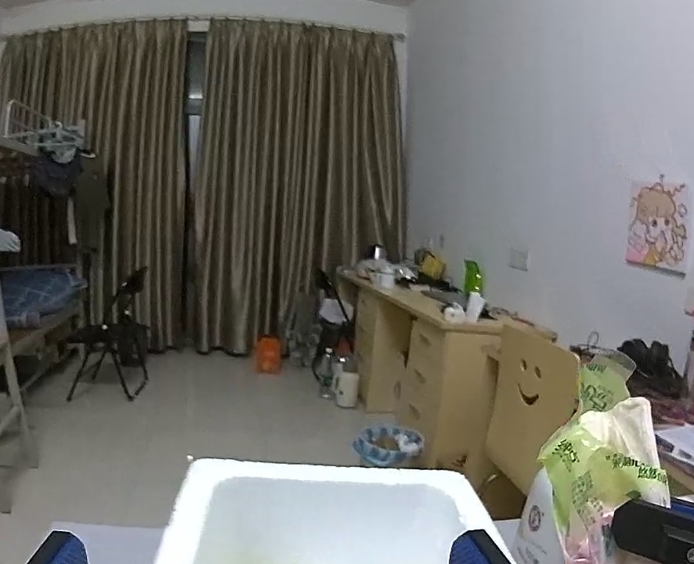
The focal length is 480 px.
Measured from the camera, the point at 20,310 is 247.7 cm away.
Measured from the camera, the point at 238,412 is 259.5 cm away.
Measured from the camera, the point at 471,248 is 287.6 cm away.
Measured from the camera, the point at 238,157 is 361.1 cm away.
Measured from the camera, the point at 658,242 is 146.0 cm away.
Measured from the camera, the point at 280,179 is 373.8 cm away.
